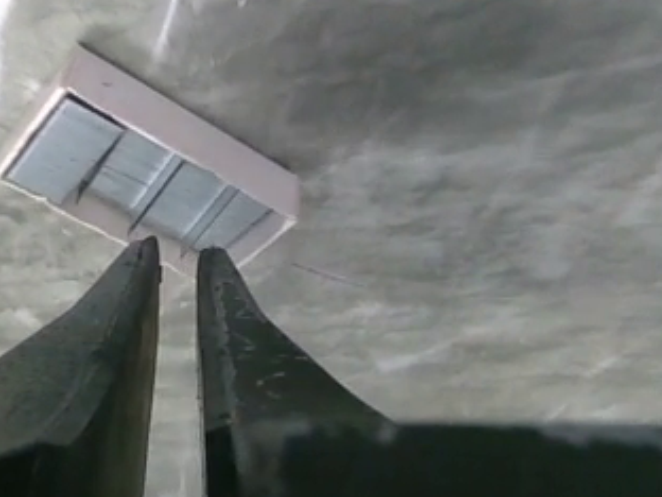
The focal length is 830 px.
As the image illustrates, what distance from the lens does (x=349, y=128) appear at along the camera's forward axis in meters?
0.167

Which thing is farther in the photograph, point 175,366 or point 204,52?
point 175,366

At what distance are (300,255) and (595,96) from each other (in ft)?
0.237

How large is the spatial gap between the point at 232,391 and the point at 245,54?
0.085 meters

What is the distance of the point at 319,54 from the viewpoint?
0.152m

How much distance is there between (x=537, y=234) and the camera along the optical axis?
19.1cm

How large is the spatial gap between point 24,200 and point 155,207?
3.5 centimetres

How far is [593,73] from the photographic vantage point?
15.8cm

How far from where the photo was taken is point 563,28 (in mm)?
150

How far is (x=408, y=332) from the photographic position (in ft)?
0.713

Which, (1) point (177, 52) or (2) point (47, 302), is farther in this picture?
(2) point (47, 302)

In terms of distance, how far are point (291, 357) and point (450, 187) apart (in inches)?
3.68

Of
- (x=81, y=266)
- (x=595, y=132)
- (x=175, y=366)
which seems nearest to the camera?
(x=595, y=132)

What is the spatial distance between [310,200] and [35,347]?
0.096m

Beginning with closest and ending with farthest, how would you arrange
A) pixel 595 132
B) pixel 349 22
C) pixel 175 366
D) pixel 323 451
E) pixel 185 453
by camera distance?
pixel 323 451 → pixel 349 22 → pixel 595 132 → pixel 175 366 → pixel 185 453

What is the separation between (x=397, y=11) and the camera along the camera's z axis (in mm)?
146

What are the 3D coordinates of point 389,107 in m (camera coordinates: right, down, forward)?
(0.011, -0.027, 0.162)

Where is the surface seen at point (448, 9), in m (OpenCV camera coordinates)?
(0.020, -0.042, 0.146)

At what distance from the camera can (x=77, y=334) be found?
9.7cm

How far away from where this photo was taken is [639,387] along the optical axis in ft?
0.774

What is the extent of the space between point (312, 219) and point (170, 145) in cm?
4.3

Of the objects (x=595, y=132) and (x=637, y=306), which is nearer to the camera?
(x=595, y=132)

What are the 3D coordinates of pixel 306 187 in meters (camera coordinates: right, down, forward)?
(-0.006, -0.013, 0.179)
